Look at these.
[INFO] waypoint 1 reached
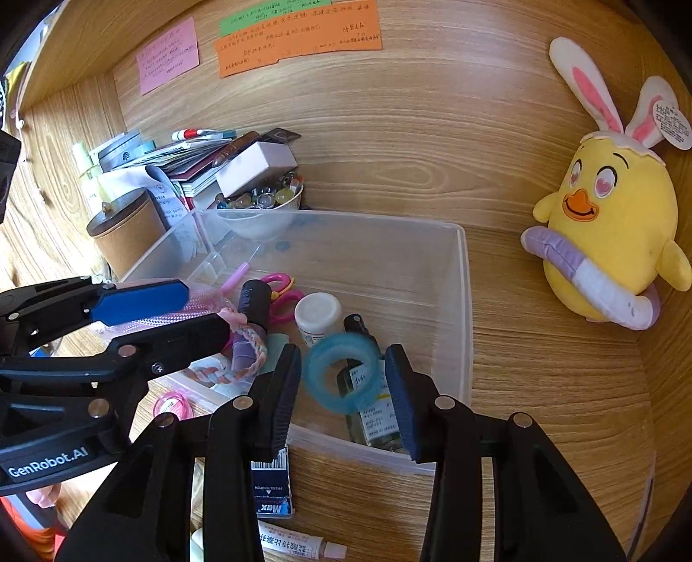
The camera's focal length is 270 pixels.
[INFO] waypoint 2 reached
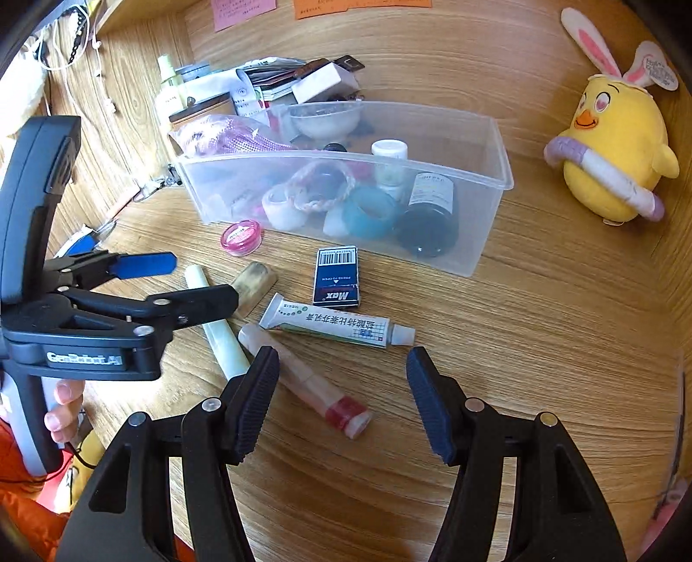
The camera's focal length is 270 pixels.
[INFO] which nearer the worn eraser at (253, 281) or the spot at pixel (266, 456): The spot at pixel (266, 456).
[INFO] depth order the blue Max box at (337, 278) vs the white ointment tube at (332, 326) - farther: The blue Max box.
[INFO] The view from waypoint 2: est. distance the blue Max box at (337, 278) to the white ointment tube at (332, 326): 1.5 in.
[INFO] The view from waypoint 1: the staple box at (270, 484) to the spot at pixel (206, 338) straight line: 4.0 in.
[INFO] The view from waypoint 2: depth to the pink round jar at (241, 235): 8.1 in.
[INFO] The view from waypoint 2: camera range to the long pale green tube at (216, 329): 5.7 in.
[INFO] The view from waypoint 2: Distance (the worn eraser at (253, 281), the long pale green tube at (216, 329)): 1.6 in.
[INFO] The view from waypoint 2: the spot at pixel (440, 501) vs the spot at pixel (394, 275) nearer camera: The spot at pixel (440, 501).
